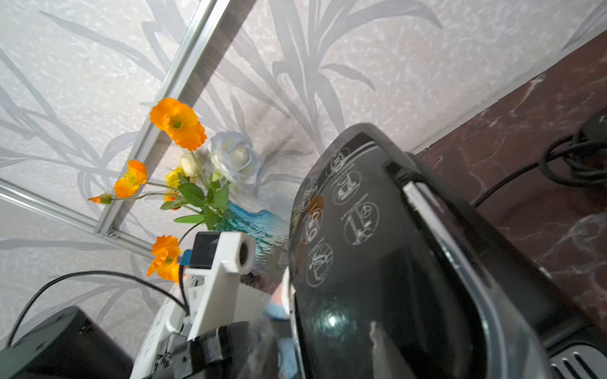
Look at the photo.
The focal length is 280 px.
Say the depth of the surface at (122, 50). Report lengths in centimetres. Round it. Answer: Depth: 49 cm.
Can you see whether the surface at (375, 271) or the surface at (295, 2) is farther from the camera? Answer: The surface at (295, 2), I'd say.
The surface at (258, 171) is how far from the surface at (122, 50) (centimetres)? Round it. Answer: About 30 cm.
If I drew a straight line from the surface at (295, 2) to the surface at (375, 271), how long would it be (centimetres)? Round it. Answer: Roughly 40 cm.
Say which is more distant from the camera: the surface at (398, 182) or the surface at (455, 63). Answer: The surface at (455, 63), I'd say.
